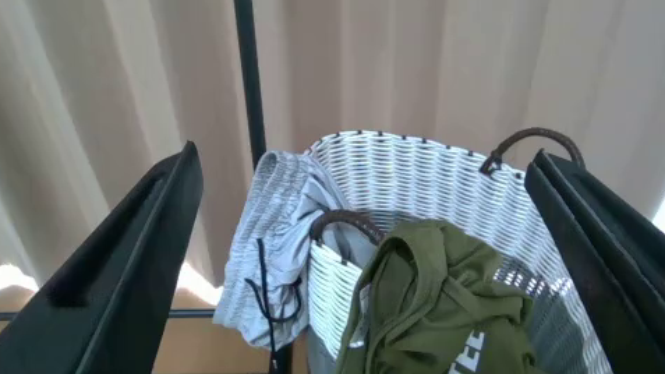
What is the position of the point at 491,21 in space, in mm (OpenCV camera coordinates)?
(258, -266, 730)

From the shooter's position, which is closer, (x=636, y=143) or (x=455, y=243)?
(x=455, y=243)

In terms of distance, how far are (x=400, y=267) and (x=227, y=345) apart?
66.3cm

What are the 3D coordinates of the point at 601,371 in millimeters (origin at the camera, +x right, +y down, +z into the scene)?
(310, 213, 517)

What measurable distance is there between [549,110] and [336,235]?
21.87 inches

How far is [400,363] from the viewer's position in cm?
36.7

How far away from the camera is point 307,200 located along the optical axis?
48.4 cm

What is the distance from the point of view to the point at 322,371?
586 millimetres

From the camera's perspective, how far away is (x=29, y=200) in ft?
2.933

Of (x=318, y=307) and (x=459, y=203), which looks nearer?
(x=318, y=307)

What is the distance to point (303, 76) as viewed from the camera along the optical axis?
77.8cm

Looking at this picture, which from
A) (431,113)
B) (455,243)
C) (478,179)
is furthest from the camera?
(431,113)

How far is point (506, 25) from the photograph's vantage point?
735 millimetres

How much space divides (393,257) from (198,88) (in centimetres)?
54.2

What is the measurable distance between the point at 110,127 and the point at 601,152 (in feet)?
3.092

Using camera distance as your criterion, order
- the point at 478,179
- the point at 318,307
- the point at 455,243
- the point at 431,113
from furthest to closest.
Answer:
the point at 431,113 > the point at 478,179 > the point at 318,307 > the point at 455,243

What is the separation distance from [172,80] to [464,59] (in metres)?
0.491

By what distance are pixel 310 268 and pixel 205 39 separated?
460 mm

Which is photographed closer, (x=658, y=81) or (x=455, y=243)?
(x=455, y=243)

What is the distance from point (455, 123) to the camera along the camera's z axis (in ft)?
2.743

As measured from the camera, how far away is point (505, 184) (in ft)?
2.149

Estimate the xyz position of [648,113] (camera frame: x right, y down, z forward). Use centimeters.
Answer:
(59.1, -13.6, 83.6)

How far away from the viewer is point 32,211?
2.970 ft
